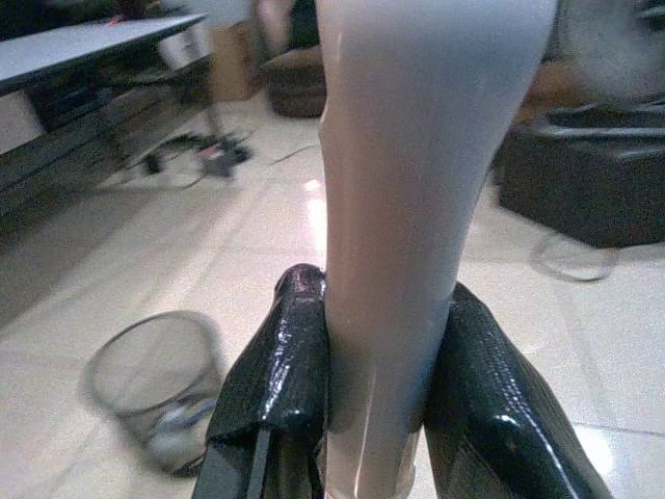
Input: Estimate the camera's range to the spot at pixel (620,440). I need it in centimeters. Format: JSON
Output: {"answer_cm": 79.1}
Input: Which sits closer to the camera, the spot at pixel (187,331) or the spot at pixel (441,279), in this frame? Format: JSON
Output: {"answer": "spot at pixel (441,279)"}
Input: How much distance lies between the spot at pixel (187,331) and the spot at pixel (441,279), point to point? I need it in centimeters. Format: JSON
Output: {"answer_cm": 82.6}
Input: Need to know the nearer one: the spot at pixel (415,298) or the spot at pixel (157,337). Format: JSON
Output: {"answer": "spot at pixel (415,298)"}
Input: Is it more than 3.5 cm from the camera to the spot at pixel (283,335)? Format: JSON
Output: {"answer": true}
Input: How far away does the spot at pixel (366,430) sit from the point where this was shot? I need it in centimeters. Format: JSON
Output: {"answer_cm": 7.8}
Input: I'm wondering how far the spot at pixel (157,337) is from the spot at pixel (366,430). I need it in centimeters. Format: JSON
Output: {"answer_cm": 82.0}
